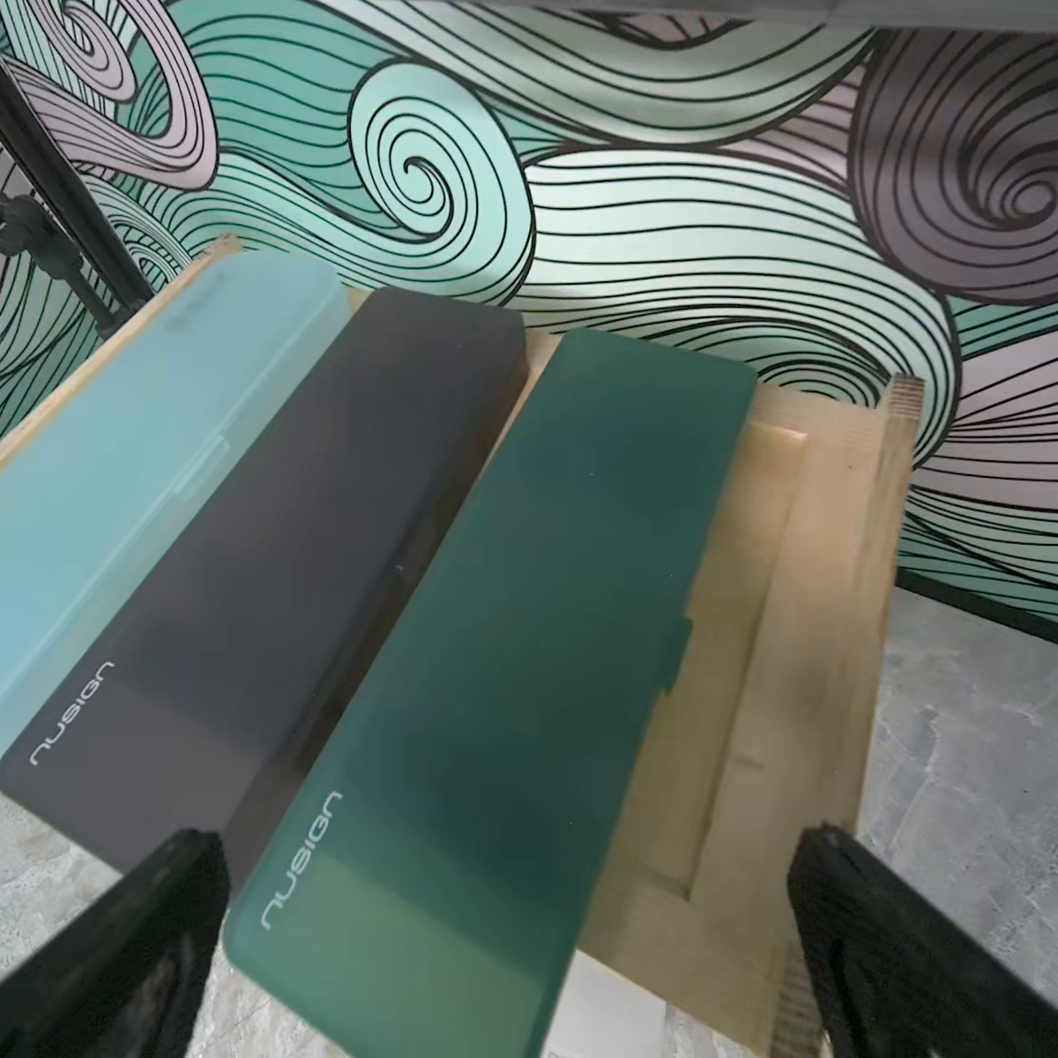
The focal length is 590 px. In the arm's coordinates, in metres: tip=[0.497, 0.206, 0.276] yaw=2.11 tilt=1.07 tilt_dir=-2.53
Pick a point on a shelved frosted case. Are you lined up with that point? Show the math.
Shelved frosted case: pixel (403, 923)
Spot straight below the gripper: (524, 892)
Error right in the picture ≈ -0.027 m
Error up in the picture ≈ -0.006 m
Picture right, in the arm's axes = (cos(yaw), sin(yaw)) = (cos(2.11), sin(2.11)) = (-0.513, 0.858)
Picture up, in the arm's axes = (-sin(yaw), cos(yaw)) = (-0.858, -0.513)
Move = error right * picture right + error up * picture up = -0.027 * (-0.513, 0.858) + (-0.006) * (-0.858, -0.513) = (0.019, -0.020) m
New position = tip + move = (0.497, 0.206) + (0.019, -0.020) = (0.516, 0.186) m
Distance to move = sqrt(0.019^2 + (-0.020)^2) = 0.028 m
Lined up (within 0.02 m)? 0.028 >= 0.02, so no
